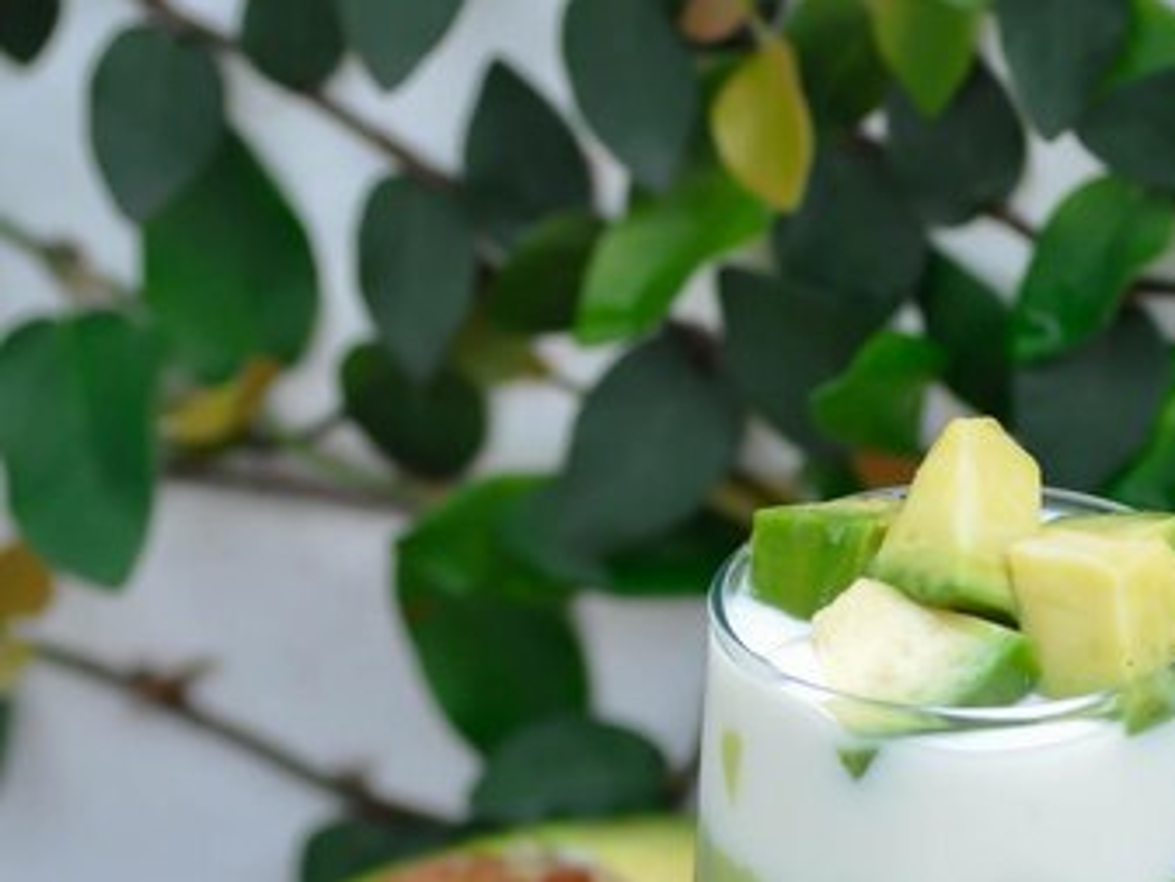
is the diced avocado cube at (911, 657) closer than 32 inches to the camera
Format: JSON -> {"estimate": true}
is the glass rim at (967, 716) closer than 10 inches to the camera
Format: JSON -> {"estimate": false}
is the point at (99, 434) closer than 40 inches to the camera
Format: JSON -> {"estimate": true}
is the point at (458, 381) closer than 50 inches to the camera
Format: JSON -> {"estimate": true}
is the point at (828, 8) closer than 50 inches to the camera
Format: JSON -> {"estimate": true}
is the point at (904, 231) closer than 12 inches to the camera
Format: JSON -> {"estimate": false}
